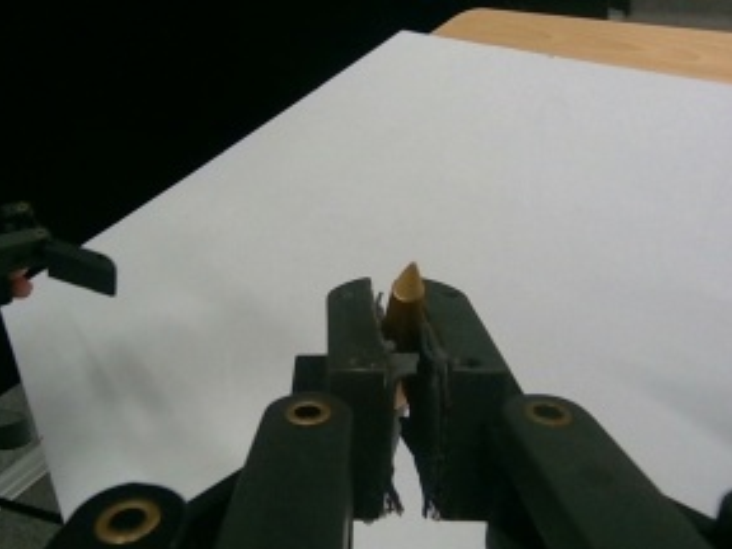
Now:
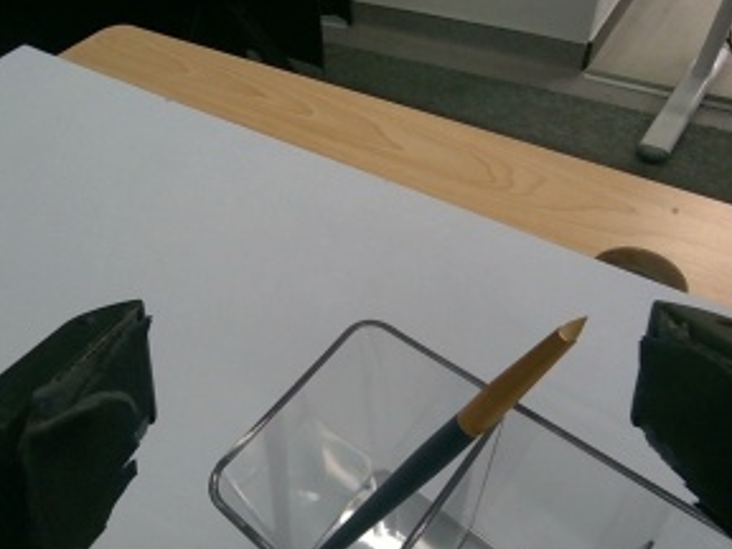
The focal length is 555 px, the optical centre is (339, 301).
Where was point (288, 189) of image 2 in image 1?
[704, 116]
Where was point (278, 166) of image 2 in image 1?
[687, 98]
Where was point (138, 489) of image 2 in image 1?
[618, 340]
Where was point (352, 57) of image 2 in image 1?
hidden
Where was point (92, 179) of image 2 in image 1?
[498, 121]
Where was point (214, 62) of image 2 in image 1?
[577, 27]
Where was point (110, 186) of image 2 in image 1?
[517, 125]
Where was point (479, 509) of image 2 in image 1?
out of view
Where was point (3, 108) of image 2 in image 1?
[401, 76]
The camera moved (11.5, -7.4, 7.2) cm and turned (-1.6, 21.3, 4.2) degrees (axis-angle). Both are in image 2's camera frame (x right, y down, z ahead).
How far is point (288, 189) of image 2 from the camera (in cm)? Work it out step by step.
Match in image 1: (704, 116)
Lens distortion: small
With the camera's turn undone = (704, 116) rotated by (1.6, -21.3, -4.2) degrees = (447, 111)
Shift in x = 447 - 288 = 159 px
Pixels from centre = 447 - 339 = 108 px
Depth = (focal length * move right - pixels from centre * move ahead) / shift = (555 * 11.5 - 108 * 7.2) / 159 = (6382.5 - 777.6) / 159 = 5604.9 / 159 = 35.3 cm
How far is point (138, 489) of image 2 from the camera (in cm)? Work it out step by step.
Match in image 1: (618, 340)
Lens distortion: small
With the camera's turn undone = (618, 340) rotated by (1.6, -21.3, -4.2) degrees = (393, 310)
Shift in x = 393 - 138 = 255 px
Pixels from centre = 393 - 339 = 54 px
Depth = (focal length * move right - pixels from centre * move ahead) / shift = (555 * 11.5 - 54 * 7.2) / 255 = (6382.5 - 388.8) / 255 = 5993.7 / 255 = 23.5 cm
